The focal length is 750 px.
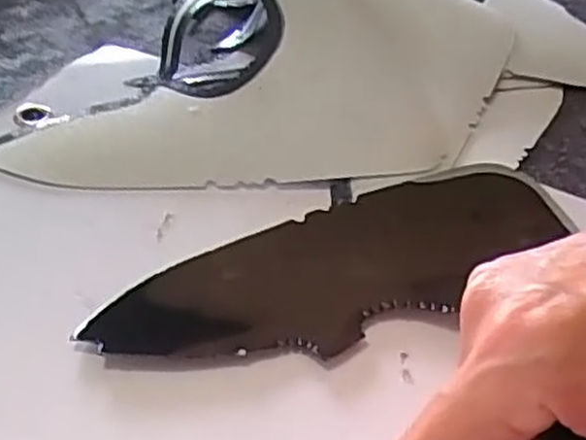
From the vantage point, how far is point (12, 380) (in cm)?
22.7

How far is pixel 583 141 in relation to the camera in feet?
1.161

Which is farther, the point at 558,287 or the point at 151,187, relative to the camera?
the point at 151,187

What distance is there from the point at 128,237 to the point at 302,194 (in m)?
0.070

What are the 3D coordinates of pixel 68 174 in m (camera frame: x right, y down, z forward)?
(-0.087, -0.018, 0.295)

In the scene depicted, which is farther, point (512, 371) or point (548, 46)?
point (548, 46)

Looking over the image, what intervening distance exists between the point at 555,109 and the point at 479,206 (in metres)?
0.108

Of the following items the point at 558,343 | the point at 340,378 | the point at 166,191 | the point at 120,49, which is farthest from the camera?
the point at 120,49

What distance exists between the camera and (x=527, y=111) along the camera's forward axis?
372mm

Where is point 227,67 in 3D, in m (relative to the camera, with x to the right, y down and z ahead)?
(-0.032, -0.075, 0.372)

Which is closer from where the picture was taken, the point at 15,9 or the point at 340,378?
the point at 340,378

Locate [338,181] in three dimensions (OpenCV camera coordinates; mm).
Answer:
(18, -16, 302)

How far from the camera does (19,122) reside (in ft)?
1.058

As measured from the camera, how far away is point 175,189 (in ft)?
0.976

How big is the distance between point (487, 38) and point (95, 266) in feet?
0.791

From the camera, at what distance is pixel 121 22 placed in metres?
0.408

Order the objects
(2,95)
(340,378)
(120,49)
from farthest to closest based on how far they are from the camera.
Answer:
(120,49)
(2,95)
(340,378)

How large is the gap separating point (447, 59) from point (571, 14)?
0.134 m

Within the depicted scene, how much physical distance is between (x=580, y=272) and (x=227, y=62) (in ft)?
0.787

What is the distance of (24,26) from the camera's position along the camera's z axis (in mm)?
396

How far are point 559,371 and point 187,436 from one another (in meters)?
0.107

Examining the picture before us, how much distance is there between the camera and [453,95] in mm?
360

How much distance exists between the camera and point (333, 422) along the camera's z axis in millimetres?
224
